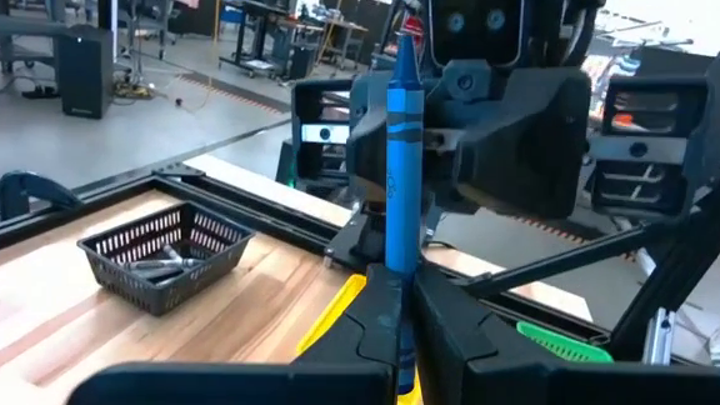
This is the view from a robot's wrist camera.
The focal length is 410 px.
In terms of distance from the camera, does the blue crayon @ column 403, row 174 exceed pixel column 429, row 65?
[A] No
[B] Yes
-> [A] No
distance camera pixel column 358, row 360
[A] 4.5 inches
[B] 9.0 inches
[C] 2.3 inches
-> [C] 2.3 inches
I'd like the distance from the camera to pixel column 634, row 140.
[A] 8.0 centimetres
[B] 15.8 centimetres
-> [B] 15.8 centimetres
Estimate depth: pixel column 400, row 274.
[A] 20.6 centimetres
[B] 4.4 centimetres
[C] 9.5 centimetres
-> [C] 9.5 centimetres
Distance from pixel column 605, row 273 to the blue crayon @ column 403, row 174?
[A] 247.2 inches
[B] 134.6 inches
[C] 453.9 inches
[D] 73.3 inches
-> [B] 134.6 inches
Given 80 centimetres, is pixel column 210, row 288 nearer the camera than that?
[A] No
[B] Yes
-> [B] Yes
